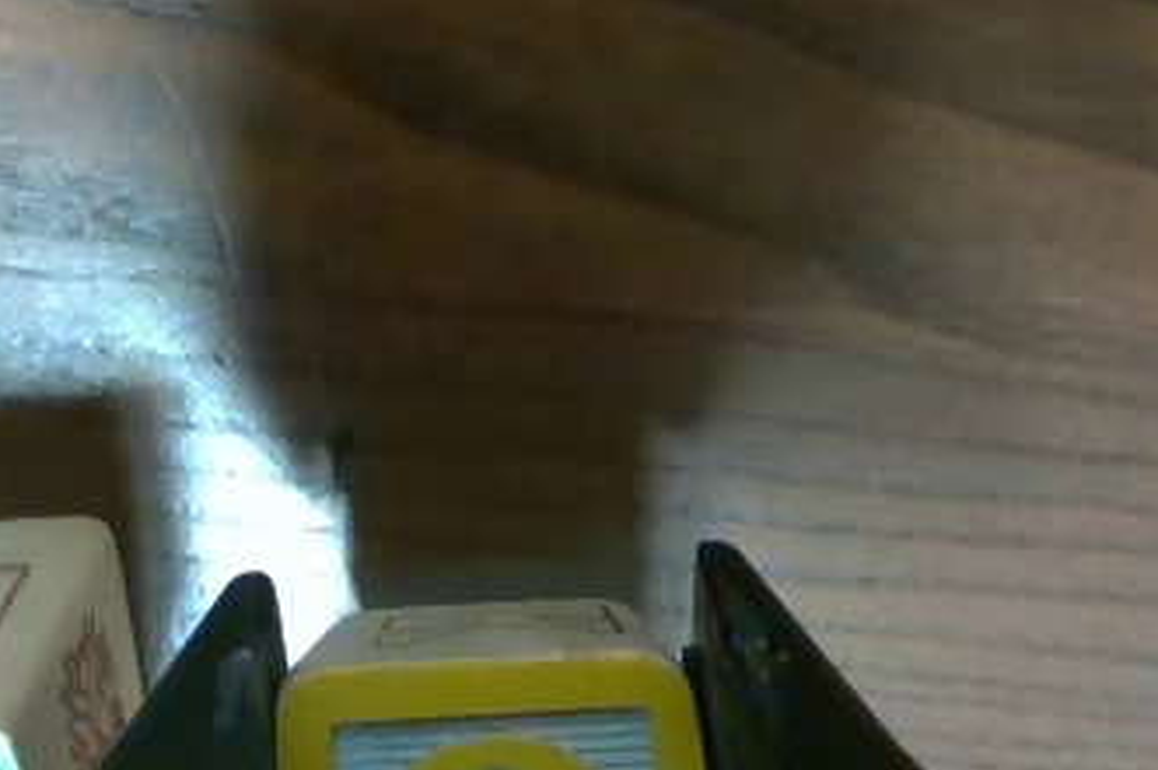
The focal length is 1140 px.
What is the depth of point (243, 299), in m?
0.105
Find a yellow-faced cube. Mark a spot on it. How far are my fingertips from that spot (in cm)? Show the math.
Where the fingertips would meet: pixel (451, 667), depth ≈ 9.5 cm
Yellow-faced cube: pixel (491, 761), depth ≈ 7.9 cm
Forward = object depth − fingertip depth = 7.9 − 9.5 = -1.6 cm
Right of the fingertips ≈ 0.3 cm
Down from the fingertips ≈ 0.1 cm
Straight-line distance = √(forward² + right² + down²) = √((-1.6)² + 0.3² + 0.1²) = 1.6 cm
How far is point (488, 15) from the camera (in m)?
0.099
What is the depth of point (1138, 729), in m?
0.123
